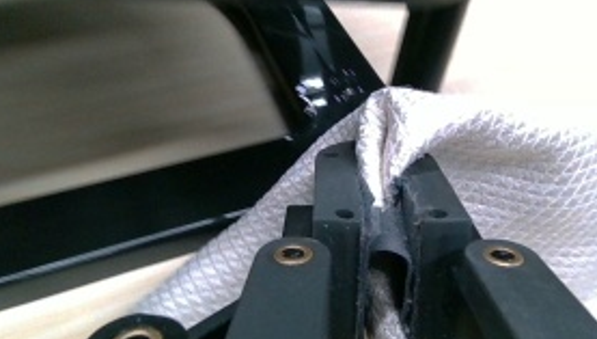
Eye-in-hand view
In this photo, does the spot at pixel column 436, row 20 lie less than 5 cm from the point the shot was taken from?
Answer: no
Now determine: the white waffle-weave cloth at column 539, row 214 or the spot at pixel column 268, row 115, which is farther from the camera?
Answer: the spot at pixel column 268, row 115
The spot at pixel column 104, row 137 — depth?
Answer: 18.6 cm
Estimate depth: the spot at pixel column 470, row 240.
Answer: 7.5 cm
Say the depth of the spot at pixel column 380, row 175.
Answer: 9.1 cm
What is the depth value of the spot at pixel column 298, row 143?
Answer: 18.6 cm
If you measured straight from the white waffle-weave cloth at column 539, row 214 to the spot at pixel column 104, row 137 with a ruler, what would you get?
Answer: 15.6 cm
